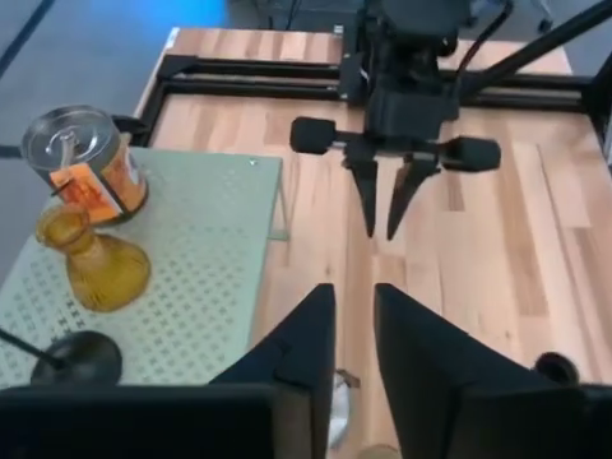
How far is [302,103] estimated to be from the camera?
2.353 ft

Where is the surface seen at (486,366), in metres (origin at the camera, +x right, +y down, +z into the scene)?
(0.028, 0.021, 0.062)

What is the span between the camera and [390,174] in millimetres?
634

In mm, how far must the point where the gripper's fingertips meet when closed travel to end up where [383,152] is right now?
285

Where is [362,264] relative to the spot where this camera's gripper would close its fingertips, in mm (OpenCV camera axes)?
(63, 27, 440)

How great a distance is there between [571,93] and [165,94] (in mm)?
706

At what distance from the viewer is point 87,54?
2.244m

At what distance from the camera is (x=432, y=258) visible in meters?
0.550

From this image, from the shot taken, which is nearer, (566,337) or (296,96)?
(566,337)

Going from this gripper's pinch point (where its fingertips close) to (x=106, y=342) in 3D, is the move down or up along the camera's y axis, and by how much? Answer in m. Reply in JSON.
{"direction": "down", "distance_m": 0.072}

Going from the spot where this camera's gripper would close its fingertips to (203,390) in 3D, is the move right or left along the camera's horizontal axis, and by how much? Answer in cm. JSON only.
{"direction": "left", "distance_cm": 2.2}

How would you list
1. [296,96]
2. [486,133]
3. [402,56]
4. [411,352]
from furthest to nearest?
[296,96] > [486,133] > [402,56] > [411,352]

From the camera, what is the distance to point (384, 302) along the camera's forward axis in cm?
9.4

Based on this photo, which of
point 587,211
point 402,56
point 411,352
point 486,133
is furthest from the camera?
point 486,133

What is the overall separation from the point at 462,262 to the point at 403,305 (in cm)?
49.3

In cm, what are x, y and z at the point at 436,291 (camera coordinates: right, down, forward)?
(16.8, 7.9, 52.4)

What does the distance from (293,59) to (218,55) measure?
5.69 inches

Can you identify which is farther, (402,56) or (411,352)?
(402,56)

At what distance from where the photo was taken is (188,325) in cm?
35.4

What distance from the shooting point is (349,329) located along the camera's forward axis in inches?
19.77

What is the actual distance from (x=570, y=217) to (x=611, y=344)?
185 millimetres

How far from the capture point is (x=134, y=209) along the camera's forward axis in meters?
0.413

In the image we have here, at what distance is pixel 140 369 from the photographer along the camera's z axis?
0.335 metres

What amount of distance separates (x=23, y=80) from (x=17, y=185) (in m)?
0.722

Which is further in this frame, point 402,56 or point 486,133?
point 486,133

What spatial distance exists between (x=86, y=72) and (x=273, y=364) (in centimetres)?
252.0

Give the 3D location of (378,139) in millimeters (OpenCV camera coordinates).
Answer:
(65, -80, 367)
